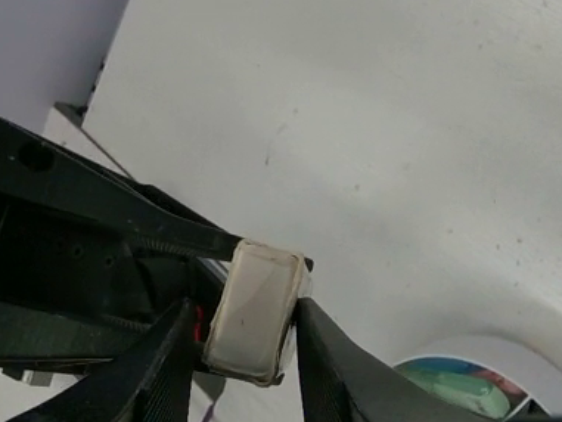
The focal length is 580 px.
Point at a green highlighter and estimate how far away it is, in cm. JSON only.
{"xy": [472, 394], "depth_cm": 34.9}
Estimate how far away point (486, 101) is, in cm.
42.7
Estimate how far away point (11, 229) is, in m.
0.171
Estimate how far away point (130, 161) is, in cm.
66.5
